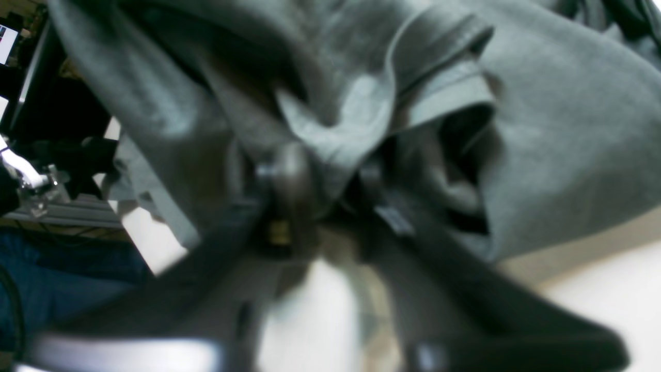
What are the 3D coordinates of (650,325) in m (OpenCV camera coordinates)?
(0.107, 0.047, 0.092)

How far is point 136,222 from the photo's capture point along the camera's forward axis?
305mm

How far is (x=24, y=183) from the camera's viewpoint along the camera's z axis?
246mm

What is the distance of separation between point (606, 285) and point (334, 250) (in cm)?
11.7

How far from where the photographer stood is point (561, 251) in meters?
0.11

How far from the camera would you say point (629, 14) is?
0.339ft

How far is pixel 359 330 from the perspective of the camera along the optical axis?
0.15 meters

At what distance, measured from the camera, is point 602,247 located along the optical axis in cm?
10.3

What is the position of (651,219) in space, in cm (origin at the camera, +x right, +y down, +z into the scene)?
(11.3, 1.2, 9.7)

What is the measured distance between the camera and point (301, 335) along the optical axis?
0.17m

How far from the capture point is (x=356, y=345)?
148mm

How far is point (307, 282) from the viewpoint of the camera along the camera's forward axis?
172 millimetres

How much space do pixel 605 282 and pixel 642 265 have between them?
0.01 meters

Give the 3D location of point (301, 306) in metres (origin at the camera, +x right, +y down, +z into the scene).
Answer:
(-0.018, 0.072, 0.171)

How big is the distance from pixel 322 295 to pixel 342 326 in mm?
20

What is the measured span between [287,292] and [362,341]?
56 mm
